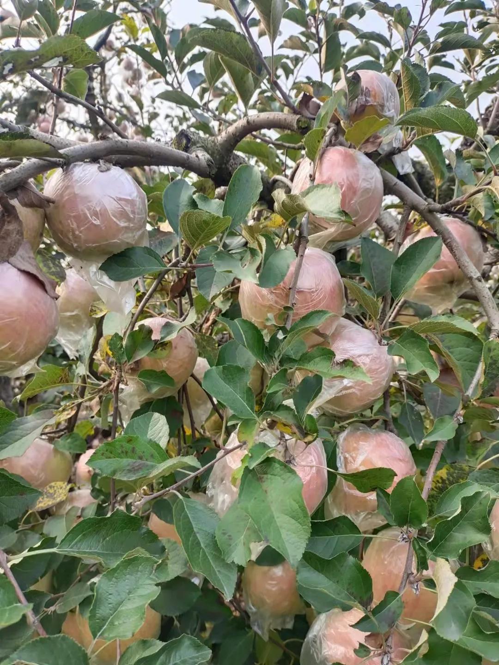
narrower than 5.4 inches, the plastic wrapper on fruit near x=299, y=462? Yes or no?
Yes.
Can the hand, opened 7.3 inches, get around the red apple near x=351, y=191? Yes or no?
Yes.
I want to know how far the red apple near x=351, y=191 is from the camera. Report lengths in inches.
22.7 inches.
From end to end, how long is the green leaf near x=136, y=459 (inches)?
3.0 inches.
